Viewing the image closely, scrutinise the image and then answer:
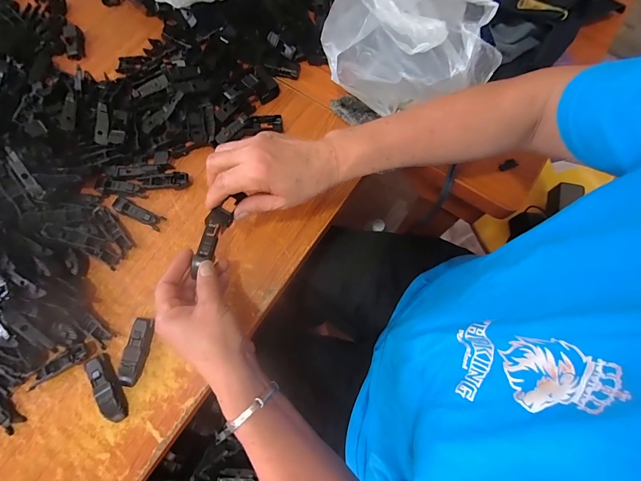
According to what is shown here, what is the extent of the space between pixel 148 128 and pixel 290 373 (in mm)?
403

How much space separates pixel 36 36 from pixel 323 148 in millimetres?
514

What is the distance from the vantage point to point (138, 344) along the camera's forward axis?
371mm

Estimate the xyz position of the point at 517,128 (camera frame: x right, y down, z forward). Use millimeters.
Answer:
(195, -110, 324)

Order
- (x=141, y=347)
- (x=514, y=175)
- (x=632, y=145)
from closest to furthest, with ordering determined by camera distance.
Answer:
(x=632, y=145) → (x=141, y=347) → (x=514, y=175)

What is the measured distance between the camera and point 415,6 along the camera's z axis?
1.168 ft

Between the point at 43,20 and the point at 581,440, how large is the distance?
2.659ft

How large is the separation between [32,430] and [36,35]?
0.55 metres

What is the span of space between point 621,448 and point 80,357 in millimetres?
469

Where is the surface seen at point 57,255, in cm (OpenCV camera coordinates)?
(-31.8, 1.9, 39.5)

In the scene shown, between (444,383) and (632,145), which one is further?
(444,383)

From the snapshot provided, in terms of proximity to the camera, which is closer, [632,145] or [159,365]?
[632,145]

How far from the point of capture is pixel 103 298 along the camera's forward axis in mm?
400

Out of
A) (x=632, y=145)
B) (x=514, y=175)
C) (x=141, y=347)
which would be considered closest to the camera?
(x=632, y=145)

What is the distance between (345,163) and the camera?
1.081ft

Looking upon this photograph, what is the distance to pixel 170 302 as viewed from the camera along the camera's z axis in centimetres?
31.8

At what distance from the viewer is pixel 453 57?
0.34 meters

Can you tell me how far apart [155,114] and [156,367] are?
331mm

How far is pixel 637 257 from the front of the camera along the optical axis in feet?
0.65

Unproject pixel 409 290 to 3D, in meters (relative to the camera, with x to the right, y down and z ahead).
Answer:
(0.136, 0.075, 0.497)

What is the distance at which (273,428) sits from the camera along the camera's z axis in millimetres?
283

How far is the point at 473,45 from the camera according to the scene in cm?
32.9

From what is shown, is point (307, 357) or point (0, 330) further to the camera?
point (307, 357)
